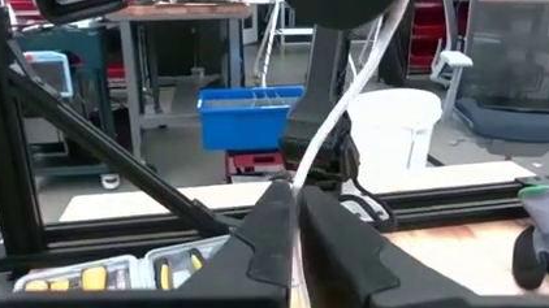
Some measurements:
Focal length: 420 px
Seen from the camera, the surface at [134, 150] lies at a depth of 2.3 m.
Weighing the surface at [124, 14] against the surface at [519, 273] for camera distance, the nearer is the surface at [519, 273].
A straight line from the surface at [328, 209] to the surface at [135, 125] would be 2.4 m long.
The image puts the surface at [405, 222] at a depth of 0.6 m.
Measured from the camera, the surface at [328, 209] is 0.1 m away.
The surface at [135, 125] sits 2.3 m from the camera.
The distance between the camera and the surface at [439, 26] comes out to 4.1 m.
